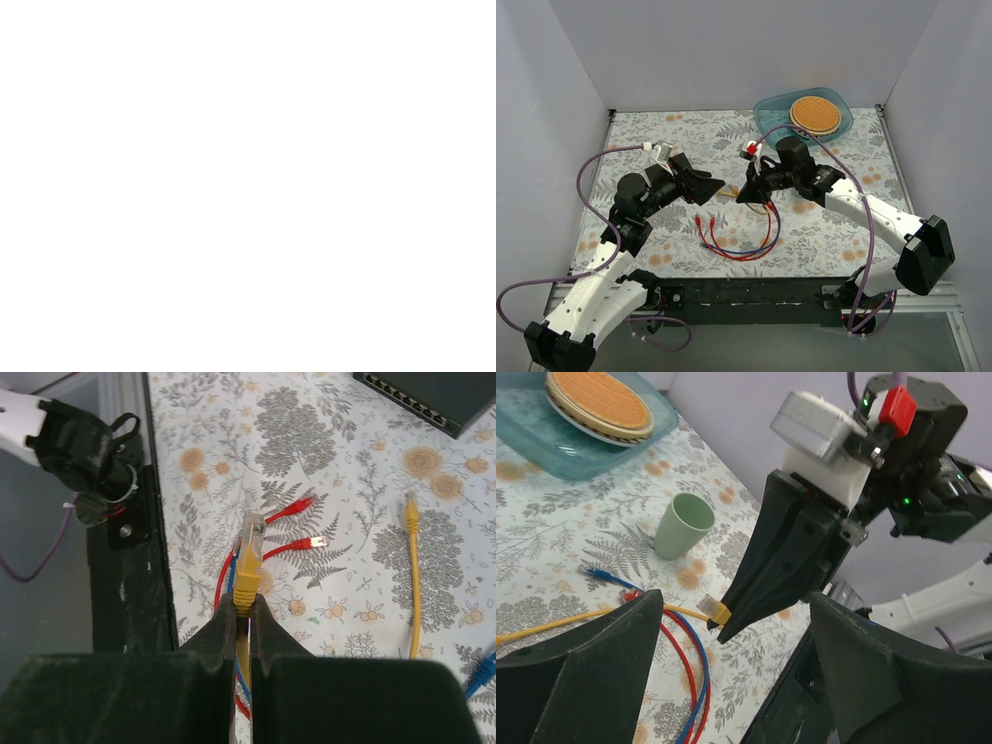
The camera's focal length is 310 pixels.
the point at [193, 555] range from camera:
0.407 m
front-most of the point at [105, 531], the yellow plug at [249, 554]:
the yellow plug at [249, 554]
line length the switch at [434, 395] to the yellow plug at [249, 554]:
0.356 m
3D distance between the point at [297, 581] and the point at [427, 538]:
0.148 m
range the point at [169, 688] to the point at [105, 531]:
0.484 m
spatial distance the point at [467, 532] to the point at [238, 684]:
0.296 m
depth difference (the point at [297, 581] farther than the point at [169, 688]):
0.324 m
